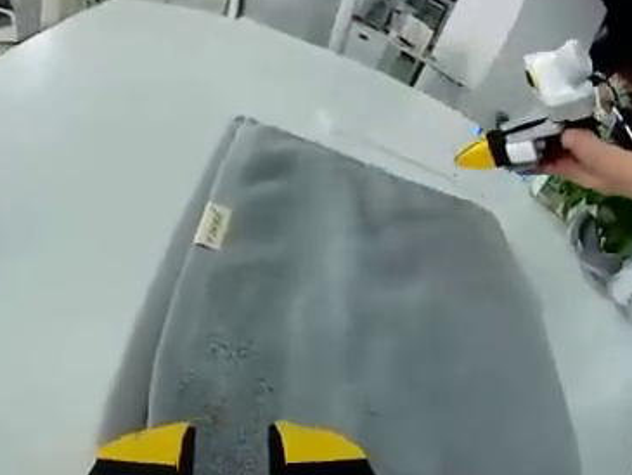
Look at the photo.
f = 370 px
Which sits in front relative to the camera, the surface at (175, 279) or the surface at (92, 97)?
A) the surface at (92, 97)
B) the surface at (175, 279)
B

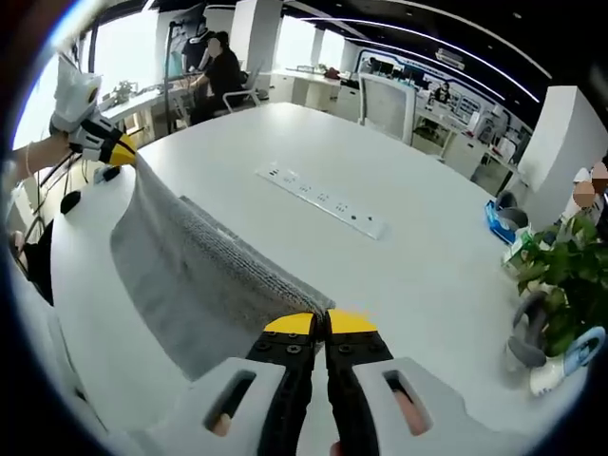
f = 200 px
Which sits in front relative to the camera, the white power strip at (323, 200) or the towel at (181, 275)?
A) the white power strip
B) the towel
B

